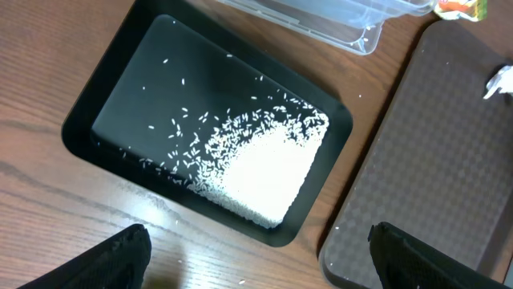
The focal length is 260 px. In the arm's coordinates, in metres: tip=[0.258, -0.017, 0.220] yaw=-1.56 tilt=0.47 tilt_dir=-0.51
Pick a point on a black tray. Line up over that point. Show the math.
Black tray: pixel (115, 159)
Going straight down, the gripper lands at: (211, 163)
Error right in the picture ≈ -0.109 m
Error up in the picture ≈ 0.007 m
Picture right, in the arm's axes = (cos(yaw), sin(yaw)) = (cos(-1.56), sin(-1.56)) = (0.011, -1.000)
Picture up, in the arm's axes = (-sin(yaw), cos(yaw)) = (1.000, 0.011)
Move = error right × picture right + error up × picture up = -0.109 × (0.011, -1.000) + 0.007 × (1.000, 0.011) = (0.006, 0.109) m
Target = tip + move = (0.258, -0.017) + (0.006, 0.109) = (0.264, 0.092) m
Distance to move = √(0.006² + 0.109²) = 0.109 m
Lined up before the move (within 0.02 m)? 0.109 ≥ 0.02, so no
